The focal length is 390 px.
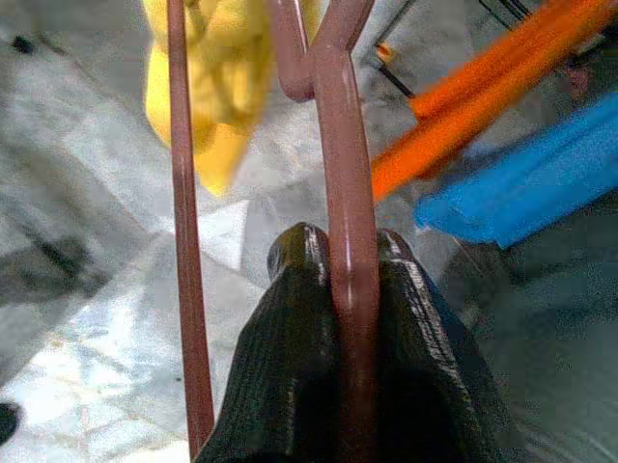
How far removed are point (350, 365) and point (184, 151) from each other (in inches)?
5.45

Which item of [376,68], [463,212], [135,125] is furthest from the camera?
[376,68]

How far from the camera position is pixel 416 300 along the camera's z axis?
0.218 feet

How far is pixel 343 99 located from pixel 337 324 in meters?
0.041

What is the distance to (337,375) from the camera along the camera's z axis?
61mm

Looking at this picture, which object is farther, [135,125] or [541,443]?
[135,125]

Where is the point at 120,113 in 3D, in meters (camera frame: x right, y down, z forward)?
(-0.406, -0.245, 0.819)

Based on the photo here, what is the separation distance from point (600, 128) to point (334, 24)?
0.567 meters

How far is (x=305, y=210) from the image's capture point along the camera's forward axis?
89.8 cm

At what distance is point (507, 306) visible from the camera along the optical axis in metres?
0.863

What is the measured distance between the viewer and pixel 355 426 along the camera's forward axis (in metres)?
0.064

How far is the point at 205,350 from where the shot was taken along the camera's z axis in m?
0.145

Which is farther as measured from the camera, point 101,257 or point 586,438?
point 101,257

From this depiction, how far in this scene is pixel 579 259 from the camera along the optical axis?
833 millimetres

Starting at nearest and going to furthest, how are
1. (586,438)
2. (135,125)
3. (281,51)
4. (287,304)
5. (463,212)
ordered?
(287,304) < (281,51) < (586,438) < (463,212) < (135,125)

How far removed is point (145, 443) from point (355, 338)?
767 mm

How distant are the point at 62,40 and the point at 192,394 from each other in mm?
976

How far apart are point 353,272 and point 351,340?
1.2 cm

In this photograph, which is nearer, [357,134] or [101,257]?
[357,134]

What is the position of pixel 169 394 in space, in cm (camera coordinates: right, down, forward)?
(-25.9, 30.4, 70.8)

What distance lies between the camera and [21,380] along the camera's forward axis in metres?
0.633

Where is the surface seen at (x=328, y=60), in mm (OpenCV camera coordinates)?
(3, -33, 76)

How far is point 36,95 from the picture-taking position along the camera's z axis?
77.5 cm
